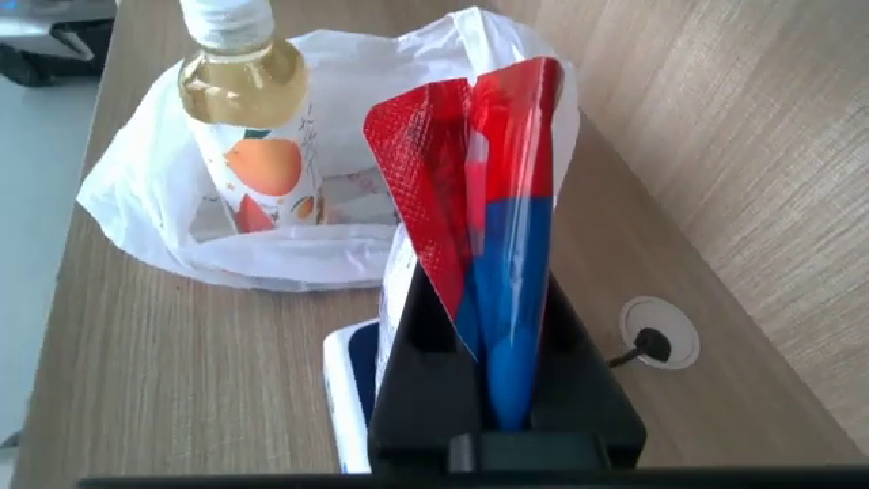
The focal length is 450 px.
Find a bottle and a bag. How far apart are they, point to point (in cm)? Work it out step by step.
Bottle: pixel (242, 79), depth ~ 21.9 cm
Bag: pixel (150, 197), depth ~ 24.6 cm
Offset across the image ~ 8.4 cm
Depth offset = 24.6 - 21.9 = 2.7 cm
Total distance = sqrt(offset across the image**2 + depth offset**2) = sqrt(8.4**2 + 2.7**2) = 8.8 cm
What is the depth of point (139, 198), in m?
0.27
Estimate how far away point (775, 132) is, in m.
0.28
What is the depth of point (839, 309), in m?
0.26
